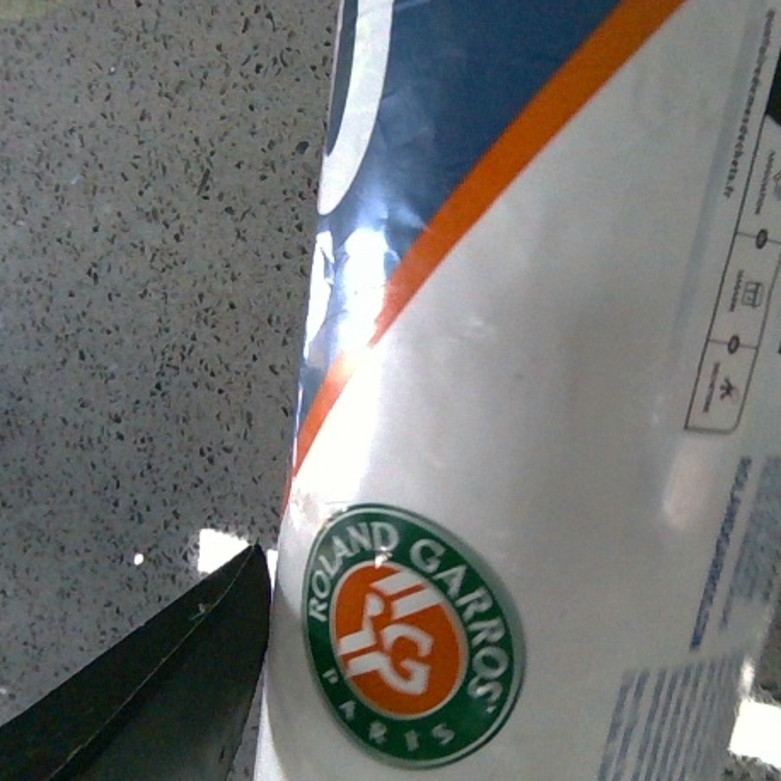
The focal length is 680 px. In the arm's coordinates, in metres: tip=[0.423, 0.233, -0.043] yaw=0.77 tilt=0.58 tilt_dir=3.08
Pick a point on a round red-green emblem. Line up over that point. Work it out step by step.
Round red-green emblem: pixel (410, 636)
Where the gripper would land: (540, 569)
Error right in the picture ≈ -0.006 m
Error up in the picture ≈ 0.000 m
Picture right, in the arm's axes = (cos(yaw), sin(yaw)) = (cos(0.77), sin(0.77)) = (0.718, 0.696)
Picture up, in the arm's axes = (-sin(yaw), cos(yaw)) = (-0.696, 0.718)
Move = error right · picture right + error up · picture up = -0.006 · (0.718, 0.696) + 0.000 · (-0.696, 0.718) = (-0.004, -0.004) m
Goal = tip + move = (0.423, 0.233) + (-0.004, -0.004) = (0.419, 0.229) m
Distance to move = √((-0.004)² + (-0.004)²) = 0.006 m
Lined up before moving (within 0.02 m)? 0.006 < 0.02, so yes
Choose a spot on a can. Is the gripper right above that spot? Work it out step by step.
Can: pixel (606, 341)
Where the gripper would land: (540, 569)
Error right in the picture ≈ 0.014 m
Error up in the picture ≈ 0.033 m
Picture right, in the arm's axes = (cos(yaw), sin(yaw)) = (cos(0.77), sin(0.77)) = (0.718, 0.696)
Picture up, in the arm's axes = (-sin(yaw), cos(yaw)) = (-0.696, 0.718)
Move = error right · picture right + error up · picture up = 0.014 · (0.718, 0.696) + 0.033 · (-0.696, 0.718) = (-0.013, 0.033) m
Goal = tip + move = (0.423, 0.233) + (-0.013, 0.033) = (0.410, 0.266) m
Distance to move = √((-0.013)² + 0.033²) = 0.035 m
Lined up (within 0.02 m)? 0.035 ≥ 0.02, so no
